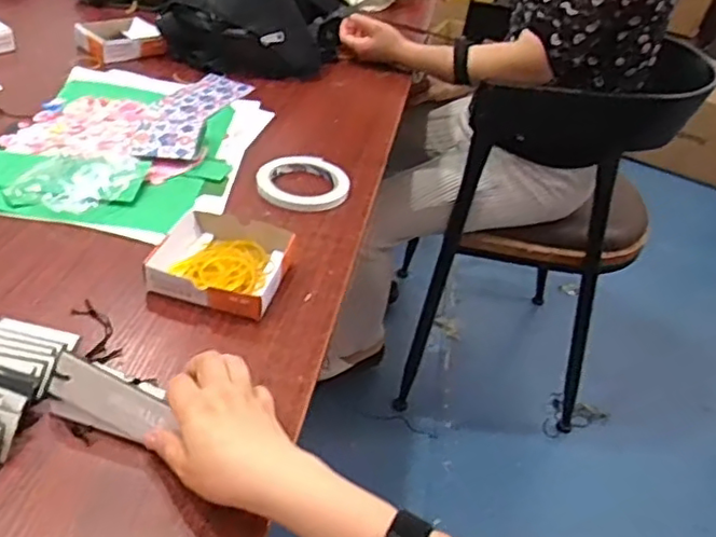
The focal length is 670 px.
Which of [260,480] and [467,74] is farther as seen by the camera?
[467,74]

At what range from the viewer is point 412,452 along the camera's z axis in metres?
1.452

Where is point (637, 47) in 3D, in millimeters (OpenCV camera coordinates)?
(444, -351, 1084)

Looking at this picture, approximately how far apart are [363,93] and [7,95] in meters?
0.516

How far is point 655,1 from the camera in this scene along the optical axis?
1006mm

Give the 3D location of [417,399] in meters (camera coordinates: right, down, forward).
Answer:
(0.139, 0.307, 1.567)

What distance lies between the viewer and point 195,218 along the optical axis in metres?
0.648

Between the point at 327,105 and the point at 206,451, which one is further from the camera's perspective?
the point at 327,105

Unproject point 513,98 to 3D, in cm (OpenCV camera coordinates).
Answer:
(26.3, -28.7, 114.1)

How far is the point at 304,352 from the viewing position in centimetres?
55.7

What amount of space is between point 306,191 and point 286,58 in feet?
1.249

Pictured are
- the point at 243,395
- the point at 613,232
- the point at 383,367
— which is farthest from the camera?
the point at 383,367

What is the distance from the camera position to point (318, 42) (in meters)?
1.082

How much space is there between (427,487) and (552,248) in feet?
1.899

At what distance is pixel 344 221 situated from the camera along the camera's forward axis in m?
0.721

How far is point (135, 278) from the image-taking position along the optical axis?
592 mm

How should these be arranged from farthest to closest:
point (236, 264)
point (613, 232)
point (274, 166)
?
point (613, 232) > point (274, 166) > point (236, 264)

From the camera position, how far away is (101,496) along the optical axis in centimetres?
41.9

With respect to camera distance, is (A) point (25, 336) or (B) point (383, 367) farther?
(B) point (383, 367)

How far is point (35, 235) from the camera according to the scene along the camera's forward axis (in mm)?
630

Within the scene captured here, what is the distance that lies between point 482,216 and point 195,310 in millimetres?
774

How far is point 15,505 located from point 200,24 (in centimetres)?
81.6

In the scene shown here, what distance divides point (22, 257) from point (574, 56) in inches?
33.38
